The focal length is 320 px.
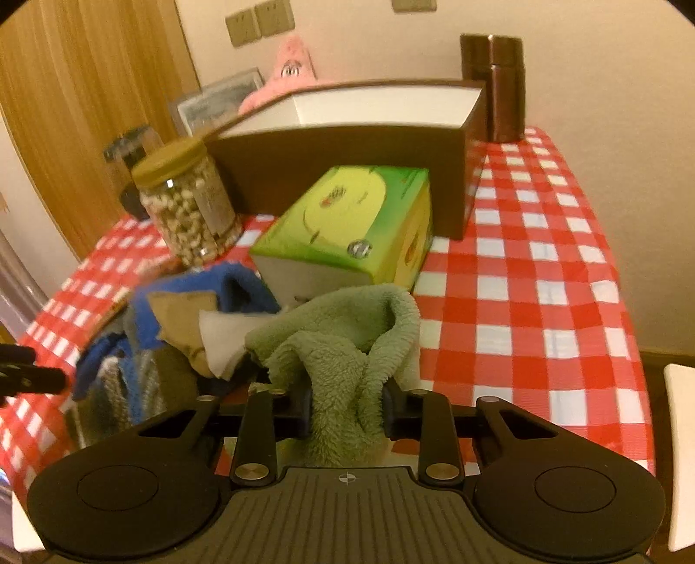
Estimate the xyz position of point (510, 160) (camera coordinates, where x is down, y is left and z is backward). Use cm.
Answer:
(-21.2, -25.4, -41.8)

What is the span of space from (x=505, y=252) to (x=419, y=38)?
492mm

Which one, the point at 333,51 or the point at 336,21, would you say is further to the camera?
the point at 333,51

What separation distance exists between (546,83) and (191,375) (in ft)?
2.385

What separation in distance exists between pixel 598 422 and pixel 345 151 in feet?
1.013

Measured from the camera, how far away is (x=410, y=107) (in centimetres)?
44.1

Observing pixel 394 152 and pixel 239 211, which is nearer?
pixel 394 152

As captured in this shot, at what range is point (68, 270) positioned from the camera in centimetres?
46.5

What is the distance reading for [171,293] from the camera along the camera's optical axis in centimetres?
24.8

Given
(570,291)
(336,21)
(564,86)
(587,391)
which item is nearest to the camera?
(587,391)

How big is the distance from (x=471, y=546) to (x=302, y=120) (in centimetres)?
63.4

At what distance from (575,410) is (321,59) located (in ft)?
2.399

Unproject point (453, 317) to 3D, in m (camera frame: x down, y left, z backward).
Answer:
(0.014, -0.087, -0.249)

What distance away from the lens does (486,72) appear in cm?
39.0

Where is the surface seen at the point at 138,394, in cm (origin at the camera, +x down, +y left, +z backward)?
(7.0, 15.2, -20.0)

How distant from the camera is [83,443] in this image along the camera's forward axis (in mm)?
184

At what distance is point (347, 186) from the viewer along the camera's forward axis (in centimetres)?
25.3

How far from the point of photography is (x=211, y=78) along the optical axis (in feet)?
2.104

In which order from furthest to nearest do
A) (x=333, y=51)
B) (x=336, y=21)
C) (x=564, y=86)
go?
1. (x=333, y=51)
2. (x=336, y=21)
3. (x=564, y=86)

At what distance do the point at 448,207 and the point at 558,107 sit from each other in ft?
1.563

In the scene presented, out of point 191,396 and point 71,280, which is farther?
point 71,280

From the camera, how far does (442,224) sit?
0.989 feet

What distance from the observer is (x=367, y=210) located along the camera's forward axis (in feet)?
0.731
